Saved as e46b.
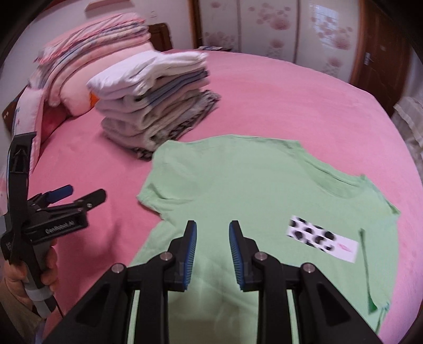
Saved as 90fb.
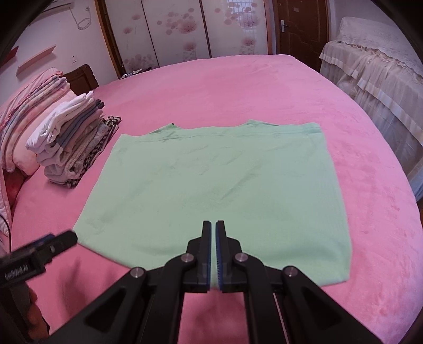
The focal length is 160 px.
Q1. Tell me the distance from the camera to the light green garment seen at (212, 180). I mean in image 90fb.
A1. 25.3 centimeters

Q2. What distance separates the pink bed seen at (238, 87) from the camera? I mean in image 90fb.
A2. 48.2 centimeters

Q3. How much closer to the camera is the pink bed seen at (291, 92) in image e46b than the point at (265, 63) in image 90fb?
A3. 22.2 centimeters

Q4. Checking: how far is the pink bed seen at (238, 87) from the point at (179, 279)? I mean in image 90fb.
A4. 56.9 centimeters

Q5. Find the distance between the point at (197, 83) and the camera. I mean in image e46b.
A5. 30.6 centimeters

